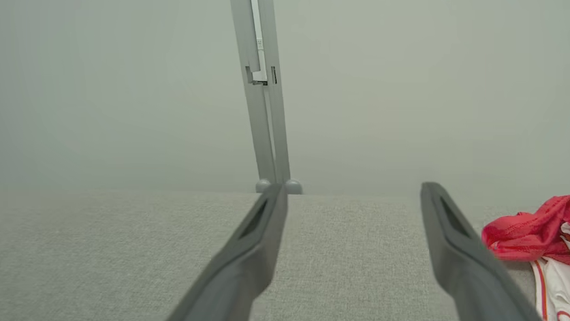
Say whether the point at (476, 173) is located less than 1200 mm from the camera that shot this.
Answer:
yes
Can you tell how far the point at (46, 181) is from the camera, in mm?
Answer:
around 977 mm
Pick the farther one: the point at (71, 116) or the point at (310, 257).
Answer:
the point at (71, 116)
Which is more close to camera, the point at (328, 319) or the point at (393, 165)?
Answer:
the point at (328, 319)
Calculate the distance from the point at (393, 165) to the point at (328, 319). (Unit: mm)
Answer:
around 505 mm
